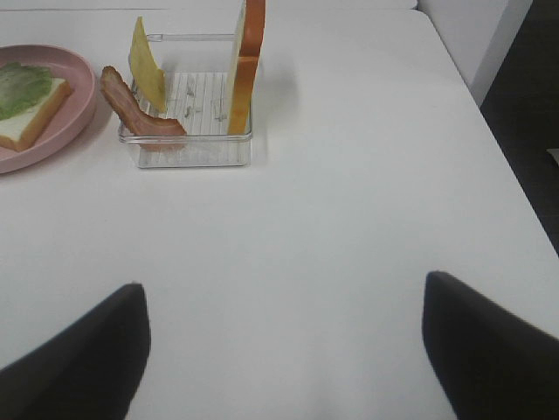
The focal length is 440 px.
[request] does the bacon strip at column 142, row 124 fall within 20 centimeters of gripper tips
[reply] no
